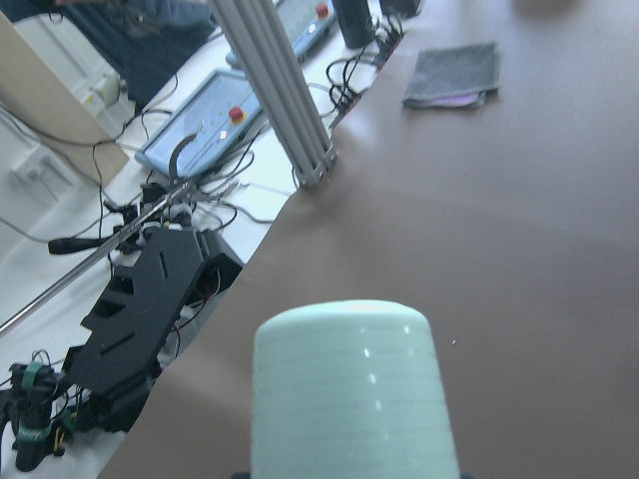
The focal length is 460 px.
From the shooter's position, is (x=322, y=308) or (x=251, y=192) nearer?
(x=322, y=308)

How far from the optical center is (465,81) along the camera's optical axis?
0.683 metres

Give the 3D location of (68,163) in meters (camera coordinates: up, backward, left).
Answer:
(0.170, -0.993, 0.539)

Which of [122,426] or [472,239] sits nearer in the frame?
[472,239]

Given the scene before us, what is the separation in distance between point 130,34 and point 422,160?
3.722ft

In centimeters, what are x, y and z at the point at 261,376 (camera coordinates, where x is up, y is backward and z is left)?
(-3.3, -11.4, 1.5)

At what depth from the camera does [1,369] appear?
2.728ft

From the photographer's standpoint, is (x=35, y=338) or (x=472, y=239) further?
(x=35, y=338)

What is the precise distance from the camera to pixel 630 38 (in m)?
0.630

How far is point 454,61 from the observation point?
716 millimetres

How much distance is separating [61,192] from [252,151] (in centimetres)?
50.8

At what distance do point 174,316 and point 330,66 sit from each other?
646 millimetres

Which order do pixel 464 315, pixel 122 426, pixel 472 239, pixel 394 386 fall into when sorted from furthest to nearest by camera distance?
1. pixel 122 426
2. pixel 472 239
3. pixel 464 315
4. pixel 394 386

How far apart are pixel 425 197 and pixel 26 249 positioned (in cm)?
89.9

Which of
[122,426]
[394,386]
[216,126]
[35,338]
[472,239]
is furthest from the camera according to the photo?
[216,126]

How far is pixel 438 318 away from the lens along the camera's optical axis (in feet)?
1.631

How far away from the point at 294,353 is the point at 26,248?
112.5 centimetres

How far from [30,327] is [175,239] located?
1.356 feet

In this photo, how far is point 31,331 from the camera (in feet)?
2.837

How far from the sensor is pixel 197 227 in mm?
875

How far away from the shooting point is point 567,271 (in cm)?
47.8

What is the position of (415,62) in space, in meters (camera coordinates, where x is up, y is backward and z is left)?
(0.295, -0.762, -0.157)

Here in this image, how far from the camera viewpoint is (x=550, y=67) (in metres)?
0.652
